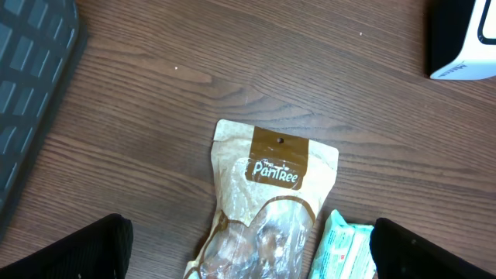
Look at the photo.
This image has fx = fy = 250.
### left shift needed to align gripper with the white barcode scanner? Answer yes or no.
no

### How far is the white barcode scanner in front of your fingers, counting only the gripper's forward direction?
24.0 centimetres

### Tool frame: the white barcode scanner's up/down offset from the tool axis?
up: 7.1 centimetres

